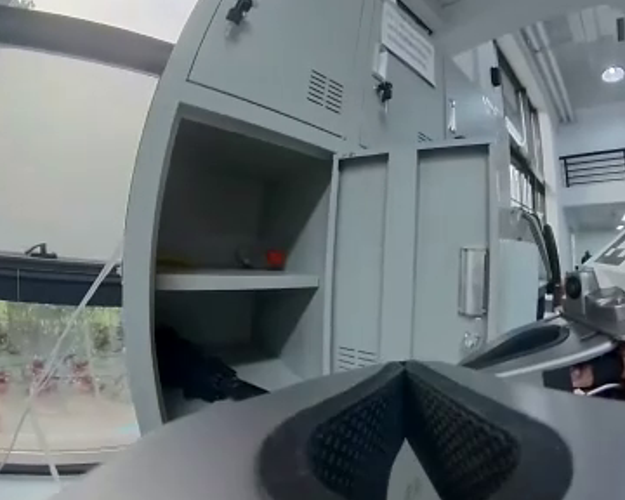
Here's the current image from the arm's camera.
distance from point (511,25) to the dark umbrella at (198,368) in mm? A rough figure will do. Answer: 2136 millimetres.
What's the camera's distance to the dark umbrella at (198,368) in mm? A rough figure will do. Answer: 448 millimetres.
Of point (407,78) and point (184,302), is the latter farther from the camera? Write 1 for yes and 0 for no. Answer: 1
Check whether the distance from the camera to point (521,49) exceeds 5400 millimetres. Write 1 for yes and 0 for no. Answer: 0
